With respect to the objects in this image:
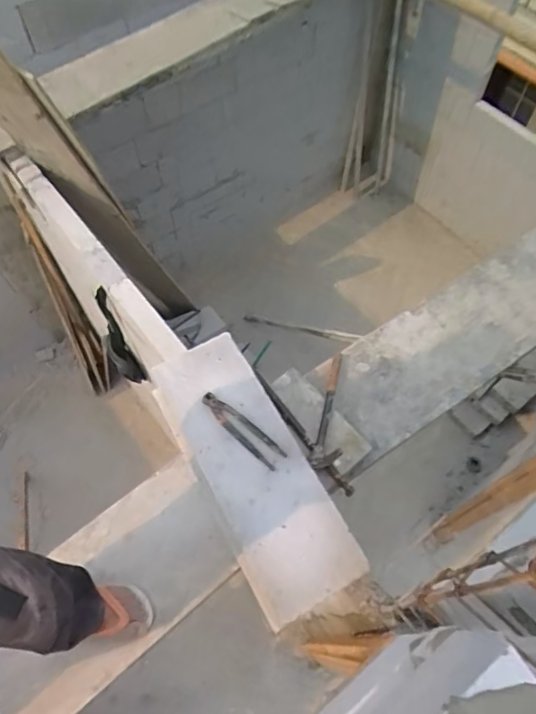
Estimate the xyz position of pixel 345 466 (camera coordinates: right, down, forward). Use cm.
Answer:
(20.1, 28.2, 133.8)

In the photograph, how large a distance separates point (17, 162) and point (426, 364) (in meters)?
1.767

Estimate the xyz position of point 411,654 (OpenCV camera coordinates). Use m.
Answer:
(0.205, 0.425, 0.739)

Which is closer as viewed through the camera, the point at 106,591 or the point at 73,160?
the point at 106,591

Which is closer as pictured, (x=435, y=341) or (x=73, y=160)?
(x=435, y=341)

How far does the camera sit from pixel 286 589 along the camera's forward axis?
38.99 inches

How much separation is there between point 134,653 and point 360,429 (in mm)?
753

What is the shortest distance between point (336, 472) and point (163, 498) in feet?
1.405

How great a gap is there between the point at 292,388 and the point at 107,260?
855 millimetres

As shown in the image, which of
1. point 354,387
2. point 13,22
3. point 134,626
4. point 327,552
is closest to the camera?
point 327,552

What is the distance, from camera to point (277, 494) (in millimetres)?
1062

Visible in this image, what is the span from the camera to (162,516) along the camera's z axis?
126.4 centimetres

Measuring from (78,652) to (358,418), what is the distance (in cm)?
86.2

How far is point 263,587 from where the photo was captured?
100.1cm

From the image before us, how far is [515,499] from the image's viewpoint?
2262mm

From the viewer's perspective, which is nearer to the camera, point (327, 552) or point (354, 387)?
point (327, 552)

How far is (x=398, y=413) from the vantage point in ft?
4.749

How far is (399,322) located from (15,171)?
1653 millimetres

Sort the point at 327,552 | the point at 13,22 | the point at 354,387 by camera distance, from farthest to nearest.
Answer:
the point at 13,22 → the point at 354,387 → the point at 327,552

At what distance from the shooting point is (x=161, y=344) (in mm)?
1695

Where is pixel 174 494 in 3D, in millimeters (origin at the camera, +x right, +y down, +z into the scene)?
(-227, 333, 1259)

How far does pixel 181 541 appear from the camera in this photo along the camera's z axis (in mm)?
1240

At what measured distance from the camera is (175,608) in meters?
1.149
